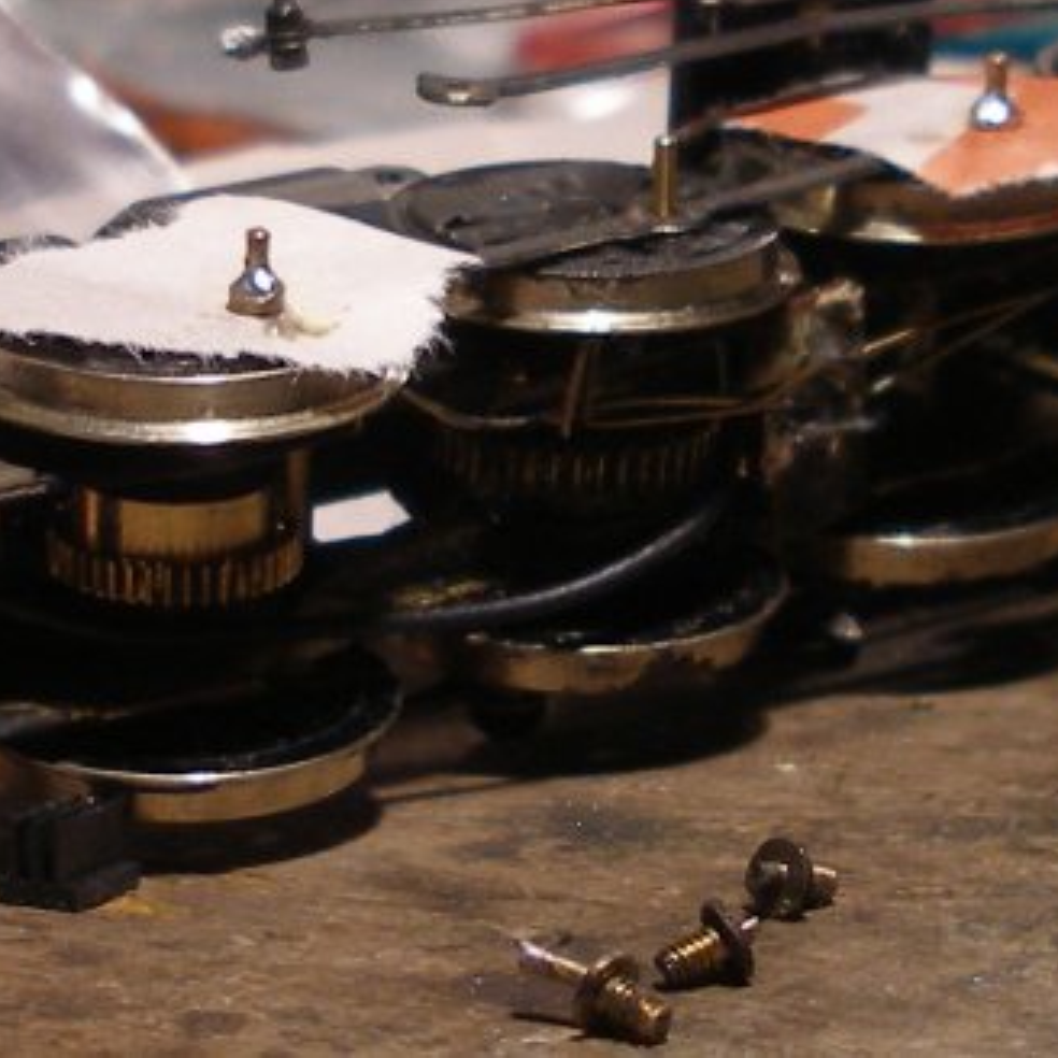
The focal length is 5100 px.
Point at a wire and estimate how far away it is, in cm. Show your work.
Pixel: (562, 588)
Edge pixels: (382, 633), (724, 517)
Size in the image = sqrt((724 - 382)**2 + (633 - 517)**2) = 361 px
True size ~ 1.6 cm
Depth = focal length * true size / size in the image = 5100 * 1.6 / 361 = 22.6 cm
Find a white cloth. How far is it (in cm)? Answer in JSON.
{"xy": [195, 282], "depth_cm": 21.9}
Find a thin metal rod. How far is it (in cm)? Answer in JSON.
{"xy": [733, 43], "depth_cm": 24.4}
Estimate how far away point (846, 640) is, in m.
0.25
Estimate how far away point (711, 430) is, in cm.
23.5
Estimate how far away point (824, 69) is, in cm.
25.3
